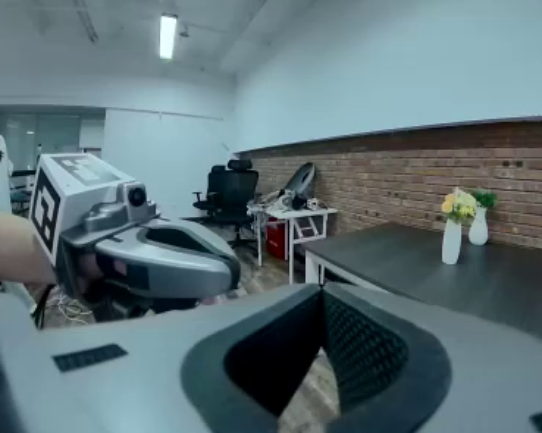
When the spot at pixel [178, 46] and the spot at pixel [194, 191] are compared by camera distance, the farther is the spot at pixel [194, 191].
Looking through the camera, the spot at pixel [185, 188] is about four hundred twenty-seven centimetres away.
Taking depth into account, the spot at pixel [282, 182] and the spot at pixel [256, 11] are two hundred thirty-one centimetres apart.
